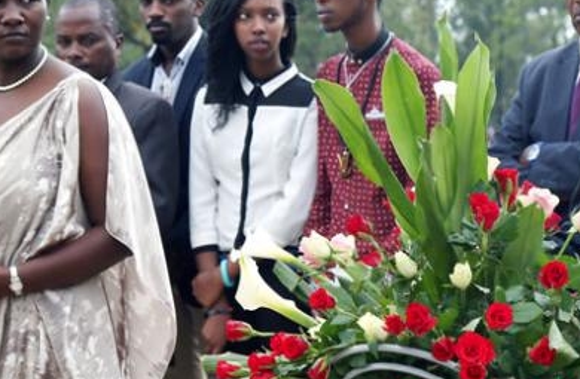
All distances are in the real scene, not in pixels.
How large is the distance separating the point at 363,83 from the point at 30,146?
5.68 feet

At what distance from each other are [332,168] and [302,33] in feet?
109

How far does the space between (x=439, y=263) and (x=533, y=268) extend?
17cm

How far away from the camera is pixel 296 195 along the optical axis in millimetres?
6258

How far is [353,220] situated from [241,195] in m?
3.23

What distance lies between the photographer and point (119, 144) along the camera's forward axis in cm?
478

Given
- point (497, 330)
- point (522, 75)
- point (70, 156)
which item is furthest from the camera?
point (522, 75)

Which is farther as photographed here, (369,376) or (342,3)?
(342,3)

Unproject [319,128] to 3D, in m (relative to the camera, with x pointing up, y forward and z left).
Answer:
(0.23, 6.34, -0.11)

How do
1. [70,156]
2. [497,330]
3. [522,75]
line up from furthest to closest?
[522,75]
[70,156]
[497,330]

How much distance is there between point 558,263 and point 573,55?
315 cm

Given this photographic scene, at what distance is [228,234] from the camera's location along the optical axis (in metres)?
6.44

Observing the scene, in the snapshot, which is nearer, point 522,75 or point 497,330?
point 497,330

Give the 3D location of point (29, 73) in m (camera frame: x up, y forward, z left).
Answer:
(0.34, 4.87, 0.76)

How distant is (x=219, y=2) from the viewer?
21.8 feet

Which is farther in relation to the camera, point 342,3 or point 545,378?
point 342,3

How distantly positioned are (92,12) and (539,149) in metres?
2.12

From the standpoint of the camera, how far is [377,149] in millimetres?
3081

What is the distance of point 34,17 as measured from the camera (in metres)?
4.90

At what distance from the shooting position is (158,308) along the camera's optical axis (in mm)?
4875

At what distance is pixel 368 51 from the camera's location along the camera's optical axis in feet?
20.2

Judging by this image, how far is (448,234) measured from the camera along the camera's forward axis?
121 inches

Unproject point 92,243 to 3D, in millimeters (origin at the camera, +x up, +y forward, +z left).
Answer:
(-151, 4694, 554)
